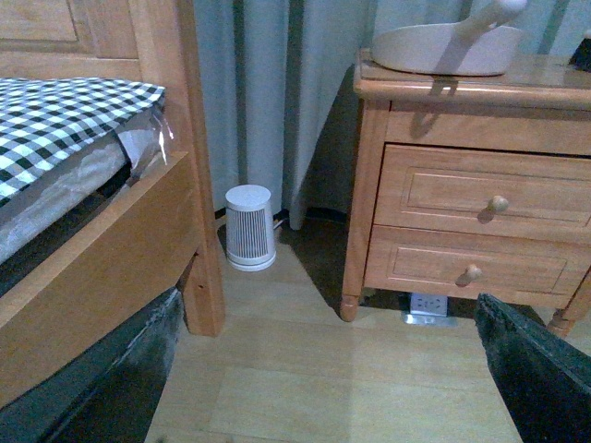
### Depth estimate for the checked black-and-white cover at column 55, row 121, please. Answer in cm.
Along the camera's viewing axis, the checked black-and-white cover at column 55, row 121 is 32.1 centimeters out.

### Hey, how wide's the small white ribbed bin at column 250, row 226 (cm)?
The real-world width of the small white ribbed bin at column 250, row 226 is close to 11.3 centimeters.

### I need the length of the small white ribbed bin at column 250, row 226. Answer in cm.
The real-world length of the small white ribbed bin at column 250, row 226 comes to approximately 21.5 centimeters.

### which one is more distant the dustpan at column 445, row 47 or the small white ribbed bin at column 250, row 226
Comparing how far the dustpan at column 445, row 47 and the small white ribbed bin at column 250, row 226 are from the camera, the farther is the small white ribbed bin.

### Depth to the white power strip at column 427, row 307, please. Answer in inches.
Measured from the camera, the white power strip at column 427, row 307 is 31.0 inches away.

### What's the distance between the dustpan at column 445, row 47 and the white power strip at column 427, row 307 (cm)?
The straight-line distance between the dustpan at column 445, row 47 and the white power strip at column 427, row 307 is 51.3 centimeters.

